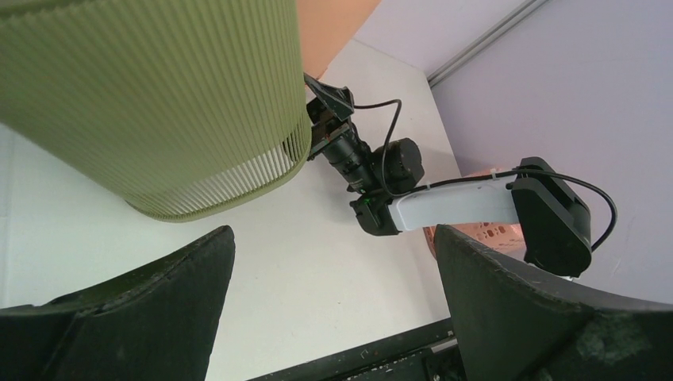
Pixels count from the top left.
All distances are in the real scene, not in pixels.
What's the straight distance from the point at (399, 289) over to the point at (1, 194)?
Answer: 56.6 cm.
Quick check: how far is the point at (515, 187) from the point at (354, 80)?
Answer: 52.2 cm.
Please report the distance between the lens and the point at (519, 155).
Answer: 88.0 cm.
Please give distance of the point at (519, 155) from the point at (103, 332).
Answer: 97.2 cm.
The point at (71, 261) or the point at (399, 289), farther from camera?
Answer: The point at (399, 289).
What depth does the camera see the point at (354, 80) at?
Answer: 80.6 cm.
